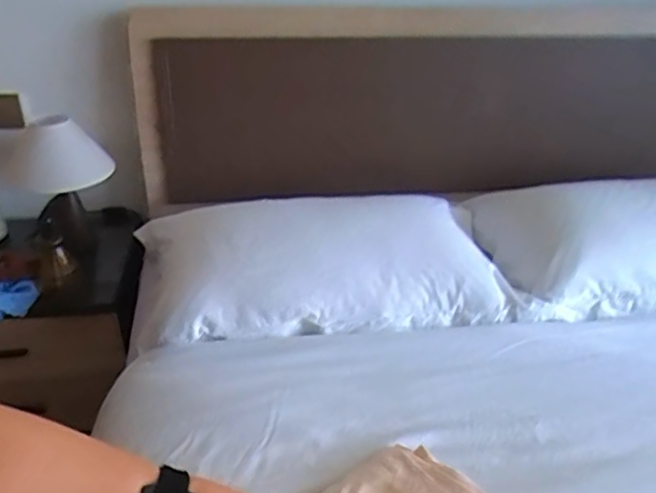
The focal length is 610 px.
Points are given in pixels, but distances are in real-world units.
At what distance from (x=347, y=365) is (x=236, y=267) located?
293mm

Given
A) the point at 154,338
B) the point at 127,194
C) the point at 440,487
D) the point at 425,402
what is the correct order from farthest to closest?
the point at 127,194 > the point at 154,338 > the point at 425,402 > the point at 440,487

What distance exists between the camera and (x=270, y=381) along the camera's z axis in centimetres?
105.8

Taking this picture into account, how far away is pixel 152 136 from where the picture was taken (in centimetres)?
151.0

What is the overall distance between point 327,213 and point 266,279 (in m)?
0.306

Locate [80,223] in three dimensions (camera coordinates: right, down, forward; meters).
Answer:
(-0.601, -0.055, 1.484)

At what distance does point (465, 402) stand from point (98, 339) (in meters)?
0.789

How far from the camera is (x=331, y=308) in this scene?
1.147 m

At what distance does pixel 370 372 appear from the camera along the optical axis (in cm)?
108.2

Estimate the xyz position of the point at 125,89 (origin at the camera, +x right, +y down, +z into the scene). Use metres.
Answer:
(-0.494, -0.383, 1.494)

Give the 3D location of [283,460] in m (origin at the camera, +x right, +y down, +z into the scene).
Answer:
(-0.061, 0.296, 0.848)

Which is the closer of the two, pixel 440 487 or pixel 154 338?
pixel 440 487

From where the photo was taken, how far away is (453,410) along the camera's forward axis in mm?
990

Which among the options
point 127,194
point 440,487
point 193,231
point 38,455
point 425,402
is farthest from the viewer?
point 127,194

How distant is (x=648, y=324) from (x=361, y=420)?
64.0 cm

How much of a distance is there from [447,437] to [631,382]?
379 mm

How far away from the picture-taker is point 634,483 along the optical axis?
0.856 meters

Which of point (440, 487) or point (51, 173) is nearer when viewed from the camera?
point (440, 487)

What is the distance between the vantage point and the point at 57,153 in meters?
1.444

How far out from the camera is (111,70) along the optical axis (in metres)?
1.495

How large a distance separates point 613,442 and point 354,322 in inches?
18.39

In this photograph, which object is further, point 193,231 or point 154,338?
point 193,231

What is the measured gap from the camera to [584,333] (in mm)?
1203
